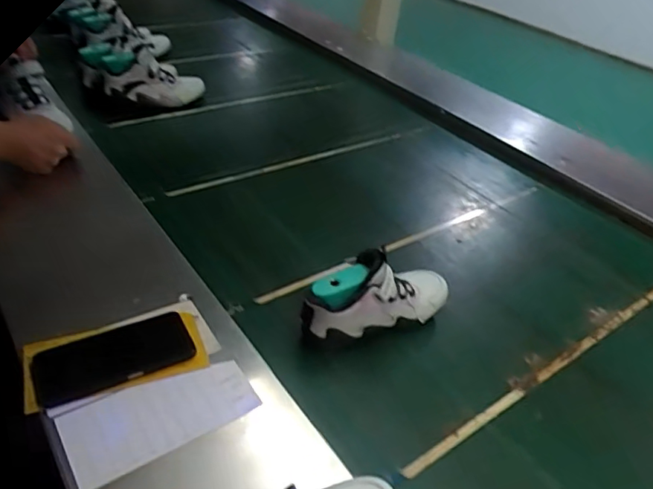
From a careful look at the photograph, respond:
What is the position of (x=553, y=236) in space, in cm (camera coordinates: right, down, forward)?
(42.5, -1.5, 99.0)

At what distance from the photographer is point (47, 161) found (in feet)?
2.861

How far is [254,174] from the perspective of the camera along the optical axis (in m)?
1.032

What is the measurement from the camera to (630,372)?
0.720 meters

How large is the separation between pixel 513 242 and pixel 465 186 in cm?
17.0

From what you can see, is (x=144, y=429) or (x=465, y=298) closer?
(x=144, y=429)

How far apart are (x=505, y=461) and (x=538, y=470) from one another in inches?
1.46

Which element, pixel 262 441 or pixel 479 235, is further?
pixel 479 235

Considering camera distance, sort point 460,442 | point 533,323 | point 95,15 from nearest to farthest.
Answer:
1. point 460,442
2. point 533,323
3. point 95,15

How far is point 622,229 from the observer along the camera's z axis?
3.320 ft

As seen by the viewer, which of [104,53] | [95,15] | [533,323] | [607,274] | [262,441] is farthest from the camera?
[95,15]

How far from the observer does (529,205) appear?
1.067m

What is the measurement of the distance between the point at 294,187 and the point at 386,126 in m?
0.350

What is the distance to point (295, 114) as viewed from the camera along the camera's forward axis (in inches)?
52.60

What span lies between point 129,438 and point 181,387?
7.4 cm

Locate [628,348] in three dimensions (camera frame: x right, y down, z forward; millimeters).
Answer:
(431, 149, 754)

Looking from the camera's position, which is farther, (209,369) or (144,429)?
(209,369)

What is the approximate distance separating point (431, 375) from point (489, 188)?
0.552 m

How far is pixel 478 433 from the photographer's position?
0.623 metres

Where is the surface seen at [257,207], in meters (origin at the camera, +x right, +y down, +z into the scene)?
(-0.128, -0.069, 0.985)

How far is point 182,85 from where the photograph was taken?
1.245 m

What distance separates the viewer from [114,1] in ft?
4.648

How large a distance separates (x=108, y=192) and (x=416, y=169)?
62.3 centimetres
